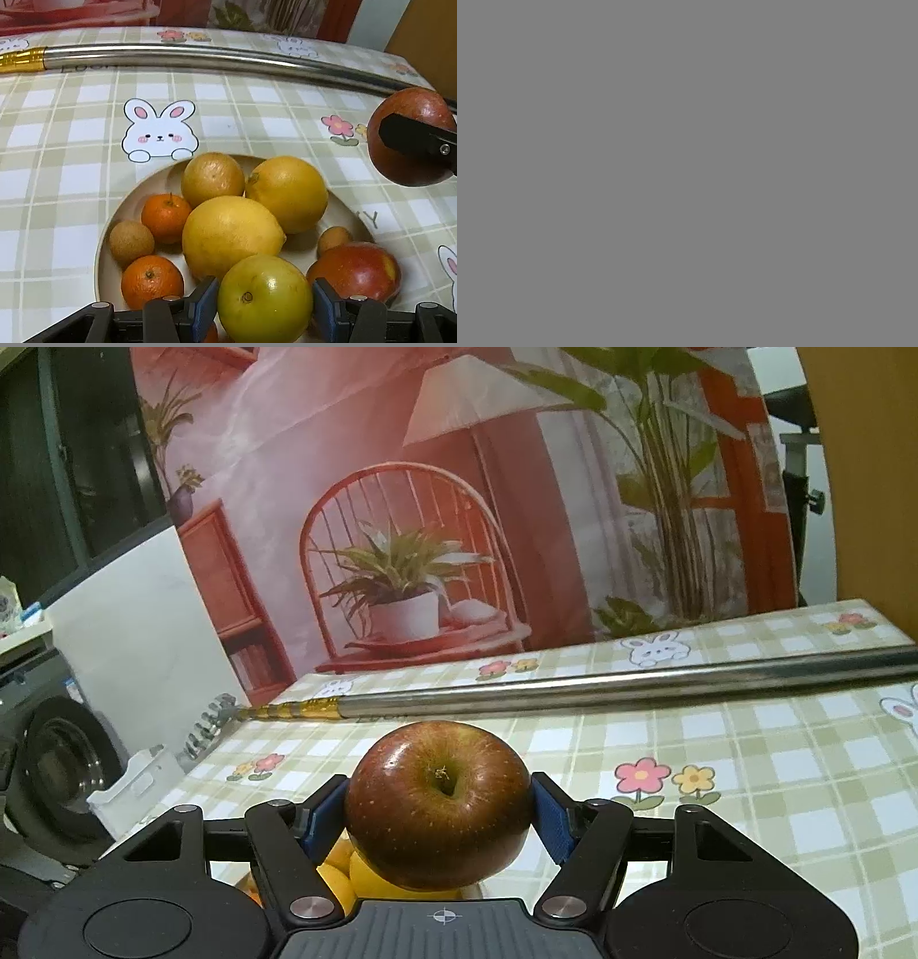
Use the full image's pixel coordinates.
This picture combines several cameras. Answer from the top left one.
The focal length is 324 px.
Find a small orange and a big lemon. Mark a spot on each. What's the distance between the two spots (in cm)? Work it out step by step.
Small orange: pixel (151, 279), depth ≈ 16.9 cm
Big lemon: pixel (231, 235), depth ≈ 17.7 cm
Difference in the image plane ≈ 5.1 cm
Depth difference = 17.7 − 16.9 = 0.8 cm
Straight-line distance = √(difference in the image plane² + depth difference²) = √(5.1² + 0.8²) = 5.2 cm
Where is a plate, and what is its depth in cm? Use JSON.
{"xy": [107, 261], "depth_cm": 18.0}
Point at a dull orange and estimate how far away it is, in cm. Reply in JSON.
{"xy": [212, 179], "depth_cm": 21.3}
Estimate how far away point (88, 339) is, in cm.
7.1
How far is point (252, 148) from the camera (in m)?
0.309
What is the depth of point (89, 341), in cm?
6.9
